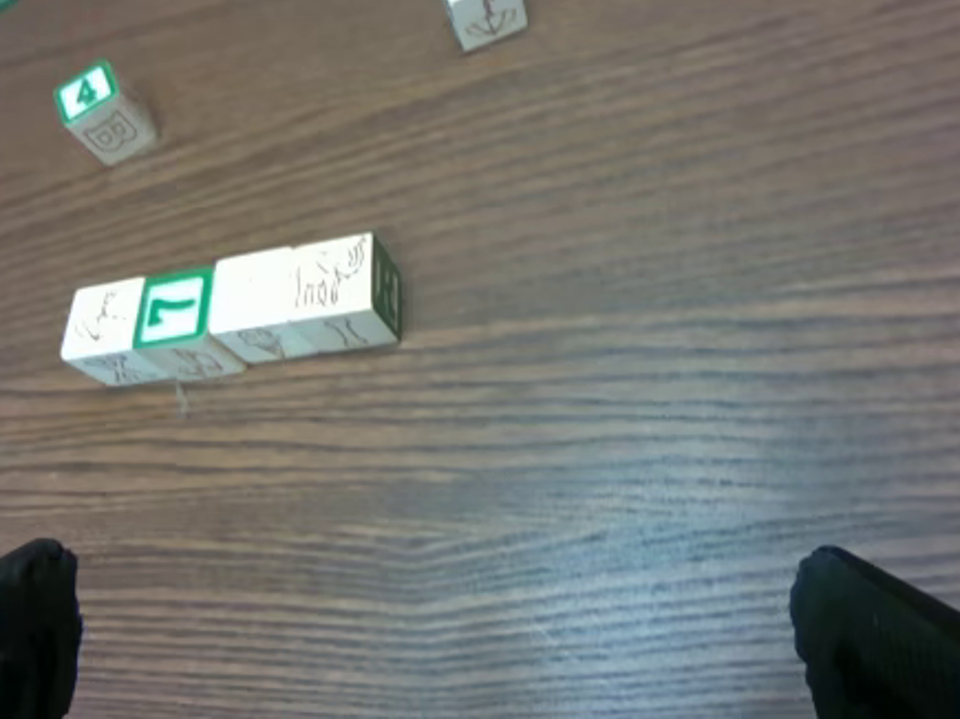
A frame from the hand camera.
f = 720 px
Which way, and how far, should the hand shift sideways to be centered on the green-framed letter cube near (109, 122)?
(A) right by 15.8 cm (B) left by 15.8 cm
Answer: B
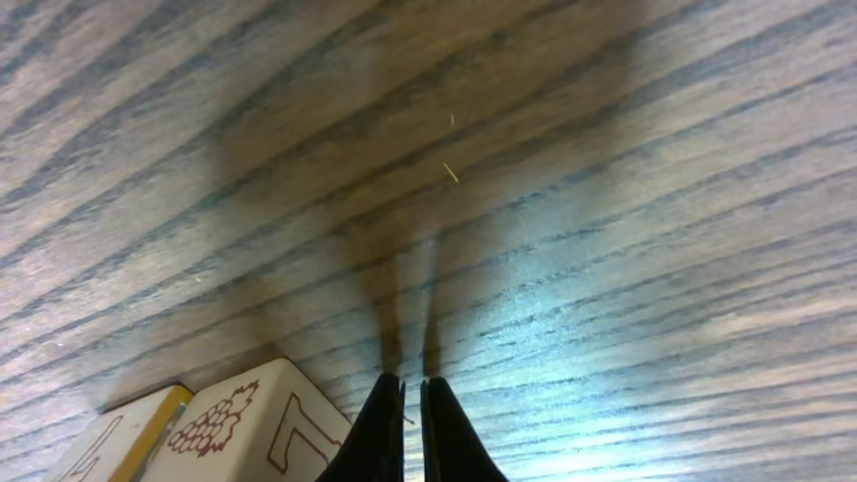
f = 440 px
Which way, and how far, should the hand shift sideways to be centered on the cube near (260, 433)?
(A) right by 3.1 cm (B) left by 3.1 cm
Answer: B
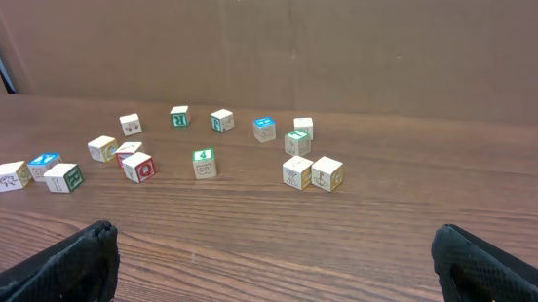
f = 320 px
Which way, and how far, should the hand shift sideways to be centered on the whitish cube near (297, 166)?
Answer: Right by 1.8 cm.
